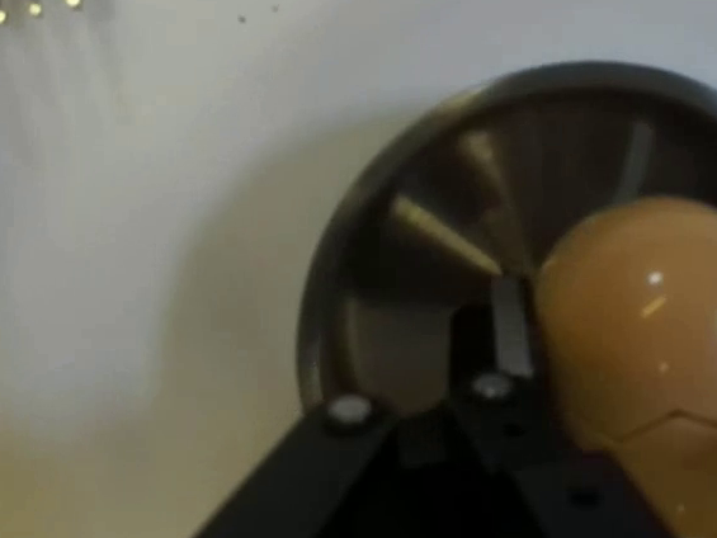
Input: Are the camera and the point at (x=654, y=182) separated by more than 7.7 centimetres?
Output: yes
Input: For this image, determine the depth of the orange-tan egg at pixel (x=664, y=287). Answer in centimetres.
Output: 14.0 centimetres
Input: How far away does the small silver pan at pixel (x=545, y=142) sit from the point where this was shot? Answer in centimetres.
Output: 17.2 centimetres
Input: Let me check the distance from the small silver pan at pixel (x=545, y=142) to the point at (x=674, y=440). Answer in centimetres.
Output: 6.2 centimetres
Input: Need the closer of the point at (x=674, y=440) and the point at (x=366, y=312) to the camera.
Output: the point at (x=674, y=440)
Input: Let me check the distance from the point at (x=654, y=182) to the point at (x=366, y=312). Answer in centimetres.
Output: 6.1 centimetres
Input: For this image, determine the depth of the point at (x=43, y=508). Answer in centimetres.
Output: 19.6 centimetres
